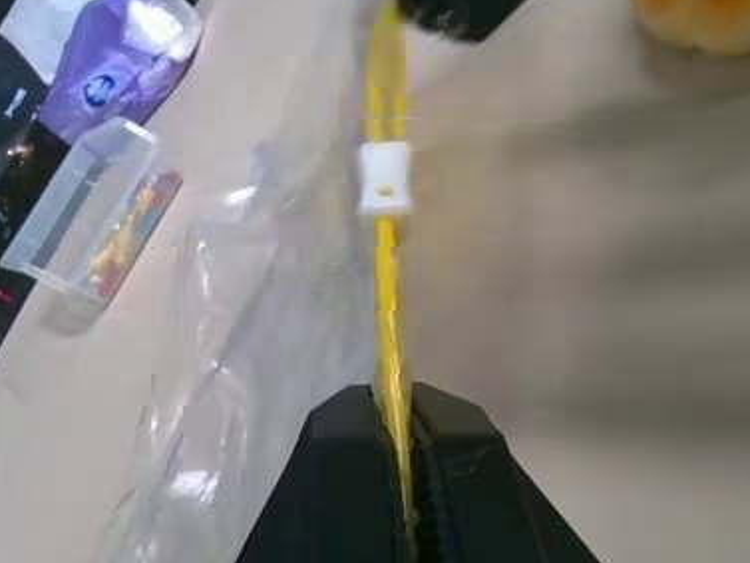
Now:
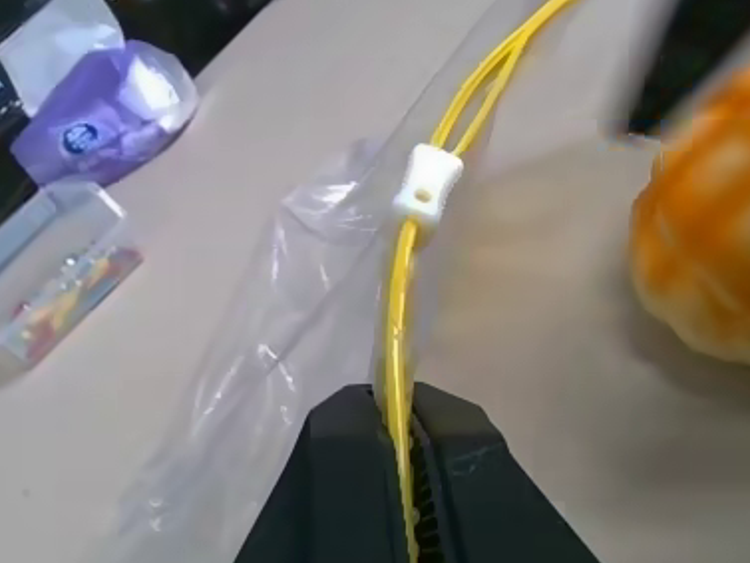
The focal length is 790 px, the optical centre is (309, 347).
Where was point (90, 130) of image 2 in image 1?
[107, 80]
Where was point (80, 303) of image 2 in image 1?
[136, 235]
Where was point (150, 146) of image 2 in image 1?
[166, 79]
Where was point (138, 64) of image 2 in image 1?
[135, 3]
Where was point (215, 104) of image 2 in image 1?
[219, 23]
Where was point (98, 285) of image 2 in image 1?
[148, 214]
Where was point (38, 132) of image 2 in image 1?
[60, 95]
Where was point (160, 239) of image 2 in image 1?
[194, 157]
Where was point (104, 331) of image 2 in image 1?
[164, 249]
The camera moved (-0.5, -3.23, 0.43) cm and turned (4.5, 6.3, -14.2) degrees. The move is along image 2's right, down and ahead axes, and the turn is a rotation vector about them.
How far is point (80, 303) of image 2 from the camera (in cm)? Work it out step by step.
Same point in image 1: (136, 235)
Lens distortion: small
Corrected for the turn = (136, 235) rotated by (-4.5, -6.3, 14.2) degrees = (72, 244)
Disparity in y = 244 - 303 = -59 px
Pixels from centre = 244 - 347 = -103 px
Depth = (focal length * move down - pixels from centre * move ahead) / disparity = (790 * (-3.23) - (-103) * 0.43) / (-59) = (-2551.7 - (-44.29)) / (-59) = -2507.41 / (-59) = 42.5 cm
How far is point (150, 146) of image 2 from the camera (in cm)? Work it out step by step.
Same point in image 1: (166, 79)
Lens distortion: small
Corrected for the turn = (166, 79) rotated by (-4.5, -6.3, 14.2) degrees = (143, 104)
Disparity in y = 104 - 146 = -42 px
Pixels from centre = 104 - 347 = -243 px
Depth = (focal length * move down - pixels from centre * move ahead) / disparity = (790 * (-3.23) - (-243) * 0.43) / (-42) = (-2551.7 - (-104.49)) / (-42) = -2447.21 / (-42) = 58.3 cm
